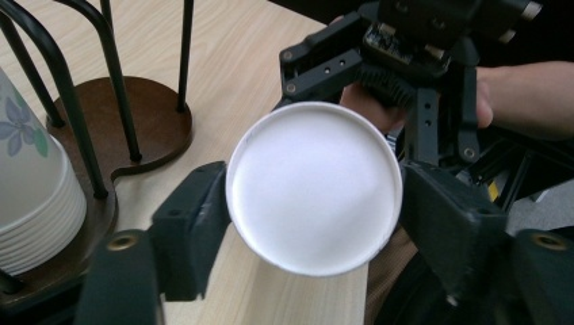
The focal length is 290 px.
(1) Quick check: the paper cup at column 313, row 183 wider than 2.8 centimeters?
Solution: Yes
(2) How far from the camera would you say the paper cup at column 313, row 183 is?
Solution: Approx. 9.6 centimeters
